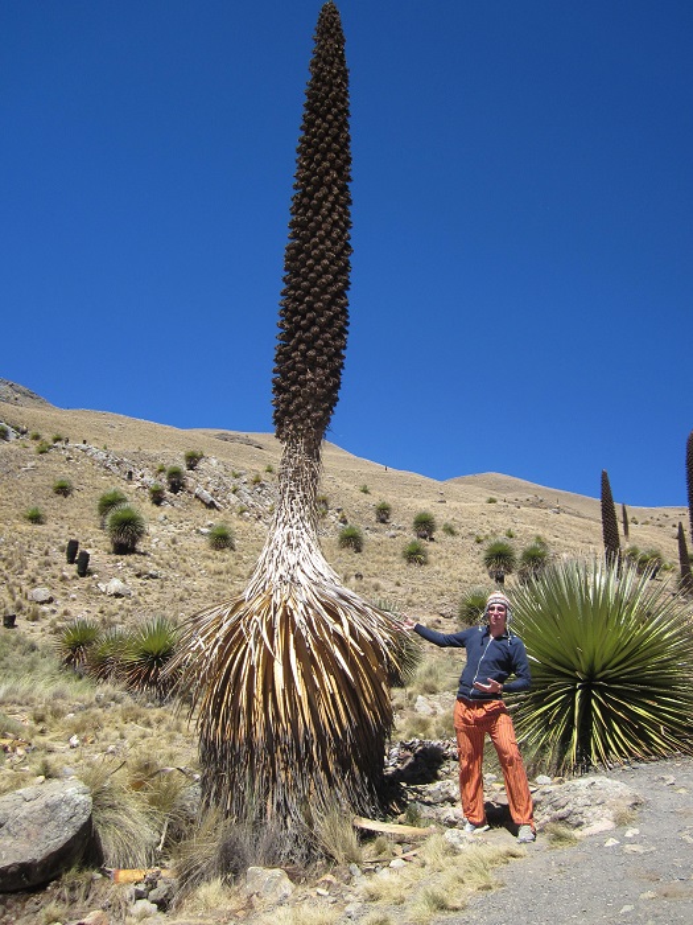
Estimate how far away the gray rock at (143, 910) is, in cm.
513.3
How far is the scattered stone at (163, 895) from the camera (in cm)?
539.6
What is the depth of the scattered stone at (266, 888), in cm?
524.6
